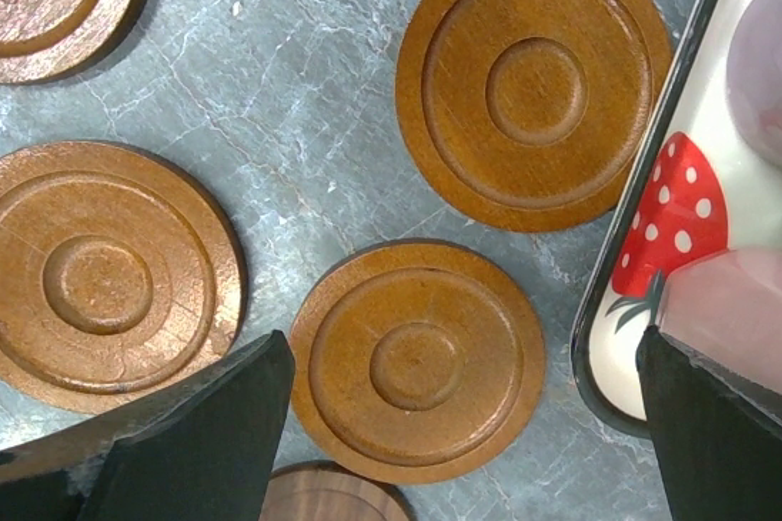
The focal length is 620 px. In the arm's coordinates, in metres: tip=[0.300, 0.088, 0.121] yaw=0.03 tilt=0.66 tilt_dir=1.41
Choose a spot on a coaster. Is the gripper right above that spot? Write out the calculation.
Coaster: at (418, 361)
Where the gripper would land: (431, 257)
Gap right in the picture: about -0.006 m
Gap up in the picture: about -0.047 m
Picture right, in the arm's axes = (cos(yaw), sin(yaw)) = (cos(0.03), sin(0.03)) = (1.000, 0.030)
Picture up, in the arm's axes = (-sin(yaw), cos(yaw)) = (-0.030, 1.000)
Move = gap right * picture right + gap up * picture up = -0.006 * (1.000, 0.030) + (-0.047) * (-0.030, 1.000) = (-0.005, -0.047) m
Goal = tip + move = (0.300, 0.088) + (-0.005, -0.047) = (0.295, 0.041) m
Distance to move = sqrt((-0.005)^2 + (-0.047)^2) = 0.047 m
Lined up (within 0.02 m)? 0.047 >= 0.02, so no
